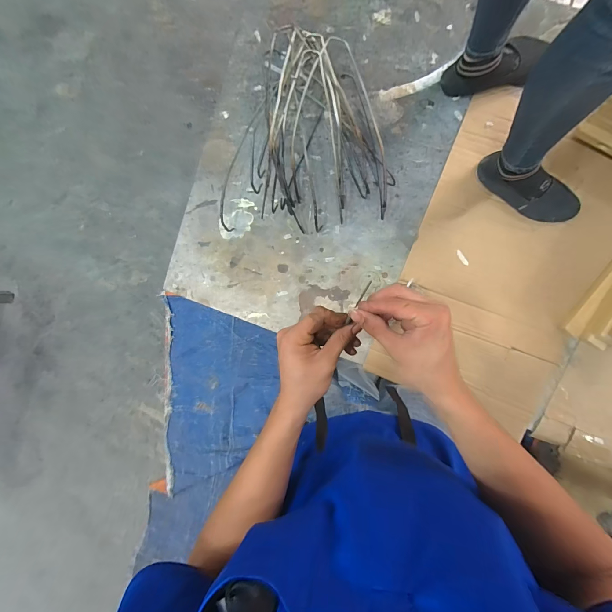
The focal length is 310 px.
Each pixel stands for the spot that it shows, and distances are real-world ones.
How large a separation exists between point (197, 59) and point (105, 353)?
145.7 cm

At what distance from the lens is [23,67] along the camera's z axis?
4.547 feet

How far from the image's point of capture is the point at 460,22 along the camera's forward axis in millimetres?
773

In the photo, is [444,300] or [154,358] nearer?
[444,300]

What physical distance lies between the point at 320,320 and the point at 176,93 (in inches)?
60.28

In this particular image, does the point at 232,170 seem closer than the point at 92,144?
Yes

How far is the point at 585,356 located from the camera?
80.1 cm

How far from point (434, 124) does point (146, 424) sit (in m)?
1.798

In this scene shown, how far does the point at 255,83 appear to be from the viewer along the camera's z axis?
0.849m

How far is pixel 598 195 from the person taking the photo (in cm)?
77.1

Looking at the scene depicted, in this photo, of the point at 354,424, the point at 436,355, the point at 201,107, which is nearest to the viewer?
the point at 436,355

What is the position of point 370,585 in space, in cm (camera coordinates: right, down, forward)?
(4.6, 19.8, 21.8)

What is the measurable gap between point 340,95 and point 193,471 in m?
1.765

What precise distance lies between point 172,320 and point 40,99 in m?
1.169

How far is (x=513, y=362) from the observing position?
821mm

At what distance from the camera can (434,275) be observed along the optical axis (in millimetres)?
839

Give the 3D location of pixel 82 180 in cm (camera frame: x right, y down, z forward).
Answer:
(-109.7, -61.5, 152.2)

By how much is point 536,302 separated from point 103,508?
93.61 inches

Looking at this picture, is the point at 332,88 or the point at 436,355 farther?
the point at 332,88

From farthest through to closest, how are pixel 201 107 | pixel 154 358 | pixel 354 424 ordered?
1. pixel 154 358
2. pixel 201 107
3. pixel 354 424

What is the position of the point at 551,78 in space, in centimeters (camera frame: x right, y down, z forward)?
(36.3, -33.7, 45.9)

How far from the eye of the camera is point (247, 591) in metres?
0.198

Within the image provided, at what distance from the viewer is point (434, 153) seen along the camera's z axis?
2.667ft
